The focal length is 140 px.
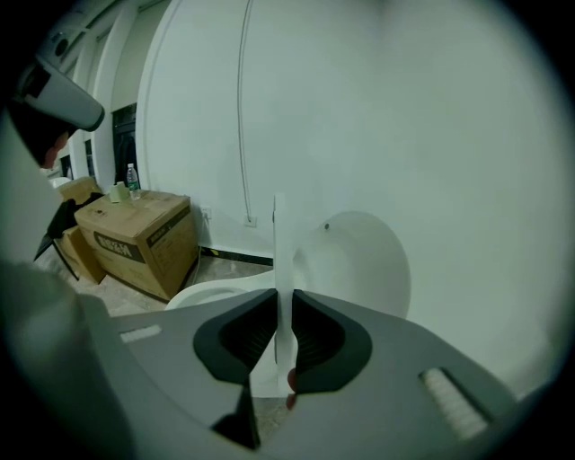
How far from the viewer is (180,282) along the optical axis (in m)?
0.725

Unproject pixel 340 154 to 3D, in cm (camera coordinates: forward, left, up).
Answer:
(72.2, -31.4, 43.3)

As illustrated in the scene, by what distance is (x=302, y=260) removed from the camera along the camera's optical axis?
415 millimetres

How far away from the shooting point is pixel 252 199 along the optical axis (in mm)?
866

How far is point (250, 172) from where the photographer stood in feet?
2.541

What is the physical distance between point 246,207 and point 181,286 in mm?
712

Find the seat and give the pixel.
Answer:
(279, 252)

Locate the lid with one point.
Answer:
(359, 269)

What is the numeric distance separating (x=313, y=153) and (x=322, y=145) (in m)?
0.074

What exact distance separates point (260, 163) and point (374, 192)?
0.667m

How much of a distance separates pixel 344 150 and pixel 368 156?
14.9 cm

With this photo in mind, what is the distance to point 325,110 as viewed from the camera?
59.4 centimetres

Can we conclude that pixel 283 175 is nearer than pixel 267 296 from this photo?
No

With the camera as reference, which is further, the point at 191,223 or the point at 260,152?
the point at 191,223

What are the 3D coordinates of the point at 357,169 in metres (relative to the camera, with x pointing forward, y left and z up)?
(0.728, -0.413, 0.345)

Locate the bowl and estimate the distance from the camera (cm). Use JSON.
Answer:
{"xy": [206, 293], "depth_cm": 44.1}

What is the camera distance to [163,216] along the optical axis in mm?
536

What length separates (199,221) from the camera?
3.109 feet

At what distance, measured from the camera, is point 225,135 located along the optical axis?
2.142ft

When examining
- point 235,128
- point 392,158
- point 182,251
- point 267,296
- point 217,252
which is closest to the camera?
point 267,296
